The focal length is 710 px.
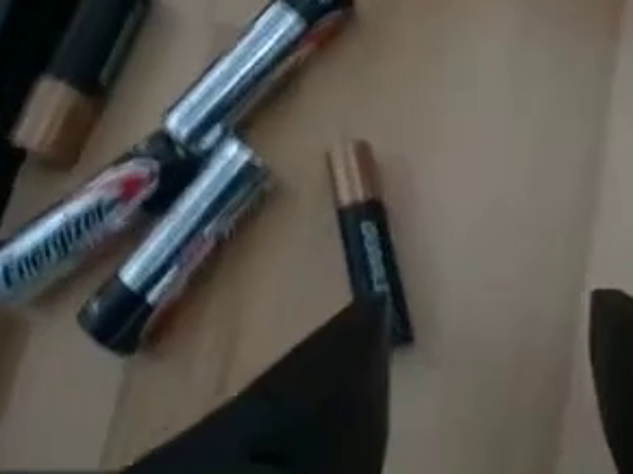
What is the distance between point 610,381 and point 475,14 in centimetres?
9.2

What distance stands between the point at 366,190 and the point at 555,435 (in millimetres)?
60

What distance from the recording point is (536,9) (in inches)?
5.79

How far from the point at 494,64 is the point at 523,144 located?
0.02m

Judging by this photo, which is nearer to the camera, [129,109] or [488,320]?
[488,320]

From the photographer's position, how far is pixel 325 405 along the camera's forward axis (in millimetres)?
71

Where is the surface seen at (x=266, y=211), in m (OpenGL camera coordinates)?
(-0.010, 0.006, -0.155)

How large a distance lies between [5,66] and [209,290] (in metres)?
0.07

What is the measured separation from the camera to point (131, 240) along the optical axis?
161 millimetres

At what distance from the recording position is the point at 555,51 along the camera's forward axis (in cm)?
14.4

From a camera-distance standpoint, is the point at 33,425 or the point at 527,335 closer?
the point at 527,335

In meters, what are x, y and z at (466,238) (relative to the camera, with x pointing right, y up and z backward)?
(0.031, 0.000, -0.142)

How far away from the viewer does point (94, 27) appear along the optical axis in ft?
0.54

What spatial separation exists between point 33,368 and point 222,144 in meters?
0.06

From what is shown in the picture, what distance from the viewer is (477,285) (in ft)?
0.46

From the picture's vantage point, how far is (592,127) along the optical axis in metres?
0.14

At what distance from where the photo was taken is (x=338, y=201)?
0.14 meters

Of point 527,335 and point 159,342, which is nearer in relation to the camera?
point 527,335

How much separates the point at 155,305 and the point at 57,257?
25 millimetres

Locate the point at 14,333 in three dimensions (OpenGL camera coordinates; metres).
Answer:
(-0.065, -0.021, -0.165)

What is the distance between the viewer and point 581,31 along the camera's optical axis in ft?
0.47
